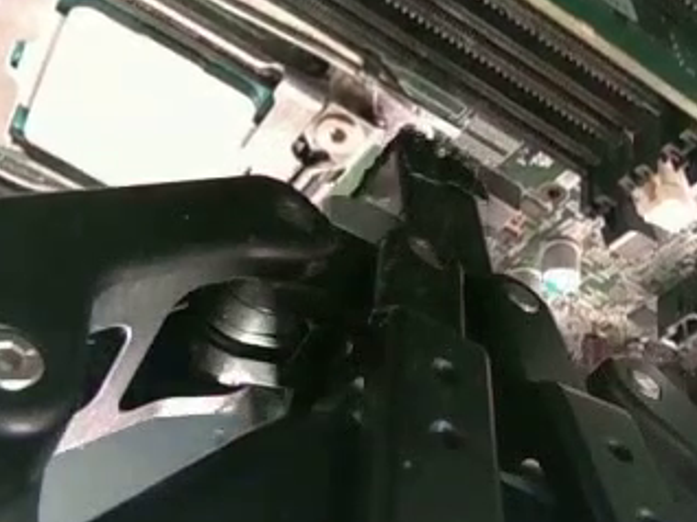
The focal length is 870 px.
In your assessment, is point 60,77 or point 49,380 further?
point 60,77

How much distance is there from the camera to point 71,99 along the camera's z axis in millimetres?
171

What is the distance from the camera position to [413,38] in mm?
150

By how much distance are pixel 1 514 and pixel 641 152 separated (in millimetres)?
121

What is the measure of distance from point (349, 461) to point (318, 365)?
0.104 ft

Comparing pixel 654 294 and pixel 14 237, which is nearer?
pixel 14 237

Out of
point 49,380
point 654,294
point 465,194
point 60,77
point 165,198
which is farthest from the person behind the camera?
point 654,294

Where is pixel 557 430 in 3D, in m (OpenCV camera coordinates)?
(0.022, 0.018, 0.092)

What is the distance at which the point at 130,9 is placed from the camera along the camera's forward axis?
6.19 inches

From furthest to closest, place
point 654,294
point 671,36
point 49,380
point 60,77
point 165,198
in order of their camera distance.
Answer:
point 654,294 > point 60,77 > point 671,36 > point 165,198 > point 49,380

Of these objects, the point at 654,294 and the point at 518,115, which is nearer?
the point at 518,115

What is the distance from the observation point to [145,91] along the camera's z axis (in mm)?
166

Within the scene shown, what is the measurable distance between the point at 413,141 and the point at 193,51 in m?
0.044

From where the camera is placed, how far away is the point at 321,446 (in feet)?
0.278

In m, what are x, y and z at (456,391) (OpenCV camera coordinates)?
(0.011, 0.013, 0.089)

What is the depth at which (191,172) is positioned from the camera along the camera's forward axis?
182mm

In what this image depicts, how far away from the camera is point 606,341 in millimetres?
209

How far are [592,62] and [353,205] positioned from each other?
0.049 metres

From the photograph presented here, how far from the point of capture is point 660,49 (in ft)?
0.394

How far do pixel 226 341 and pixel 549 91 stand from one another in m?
0.075

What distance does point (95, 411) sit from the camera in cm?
9.6

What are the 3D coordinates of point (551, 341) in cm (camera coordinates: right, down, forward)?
(2.7, 1.1, 11.7)

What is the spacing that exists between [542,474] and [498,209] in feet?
0.292
